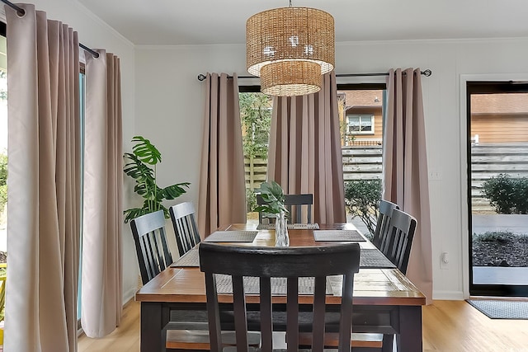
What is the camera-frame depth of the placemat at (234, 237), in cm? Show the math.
Opposite edges: (207, 236), (256, 236)
Real size across the view ≈ 30.5 cm
Size in pixels = 256 - 207 = 49 px
Focal length ≈ 400 px
Distance from the camera = focal length × real size / size in pixels = 400 × 30.5 / 49 = 249.0 cm
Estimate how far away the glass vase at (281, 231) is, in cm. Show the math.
Opposite edges: (282, 211), (282, 247)
Real size across the view ≈ 19.6 cm
Size in pixels = 247 - 211 = 36 px
Distance from the camera = focal length × real size / size in pixels = 400 × 19.6 / 36 = 217.8 cm
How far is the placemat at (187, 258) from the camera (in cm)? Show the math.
Opposite edges: (170, 266), (198, 246)
Real size across the view ≈ 17.0 cm
Size in pixels = √((198 - 170)² + (266 - 246)²) = 34 px
Distance from the camera = focal length × real size / size in pixels = 400 × 17.0 / 34 = 200.0 cm
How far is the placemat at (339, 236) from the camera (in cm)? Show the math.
Opposite edges: (313, 235), (362, 235)
Real size across the view ≈ 30.7 cm
Size in pixels = 362 - 313 = 49 px
Distance from the camera = focal length × real size / size in pixels = 400 × 30.7 / 49 = 250.6 cm
